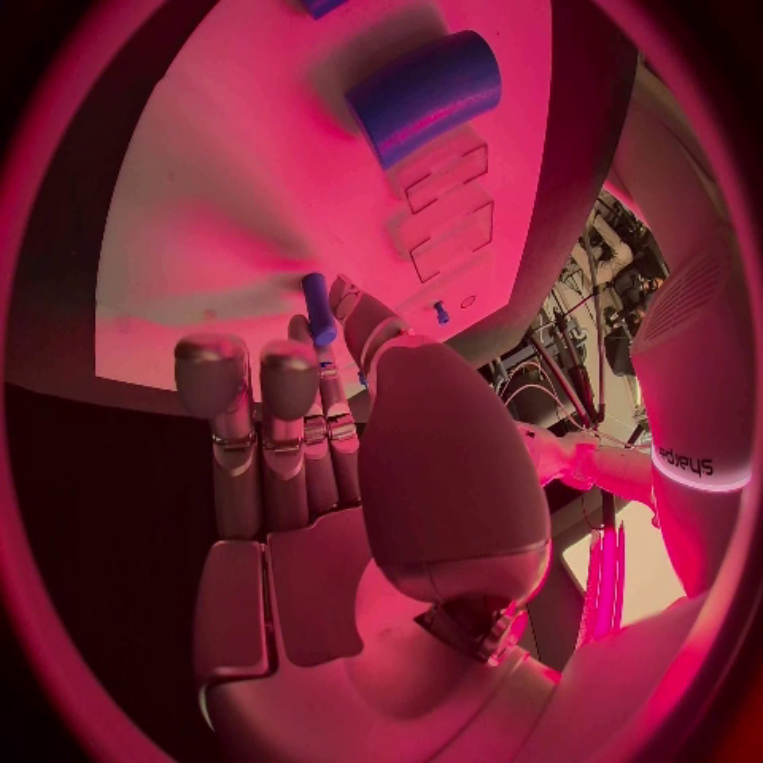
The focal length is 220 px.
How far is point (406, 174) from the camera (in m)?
0.10
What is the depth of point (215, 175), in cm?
6.1
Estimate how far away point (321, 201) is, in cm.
10.0
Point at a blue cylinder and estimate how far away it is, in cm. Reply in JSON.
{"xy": [317, 294], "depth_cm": 12.6}
